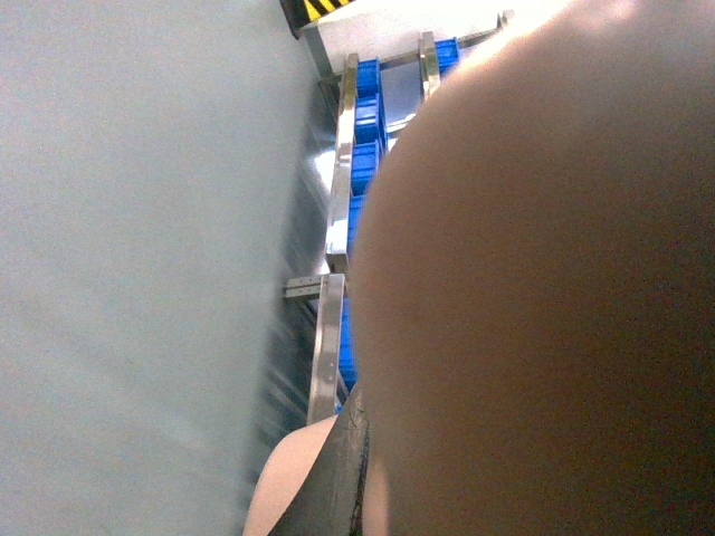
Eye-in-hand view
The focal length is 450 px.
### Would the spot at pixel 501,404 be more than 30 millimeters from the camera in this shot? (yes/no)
yes

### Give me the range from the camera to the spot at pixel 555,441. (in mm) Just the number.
47

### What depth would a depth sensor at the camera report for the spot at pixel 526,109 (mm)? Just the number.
50

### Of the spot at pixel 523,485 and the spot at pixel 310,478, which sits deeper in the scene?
spot at pixel 310,478

